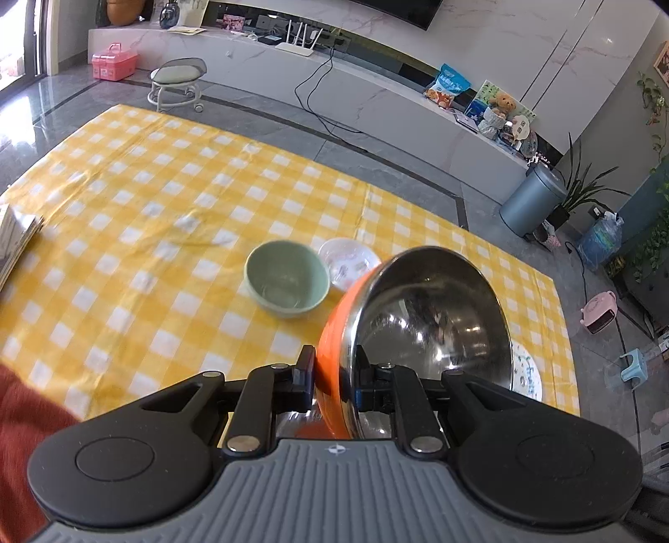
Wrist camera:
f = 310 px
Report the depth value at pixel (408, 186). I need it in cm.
138.4 centimeters.
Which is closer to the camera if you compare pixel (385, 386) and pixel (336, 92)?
Pixel (385, 386).
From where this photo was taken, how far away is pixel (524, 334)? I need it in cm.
49.1 centimeters.
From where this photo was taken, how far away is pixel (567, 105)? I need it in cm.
124.5 centimeters.
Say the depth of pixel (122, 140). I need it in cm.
43.6 centimeters.
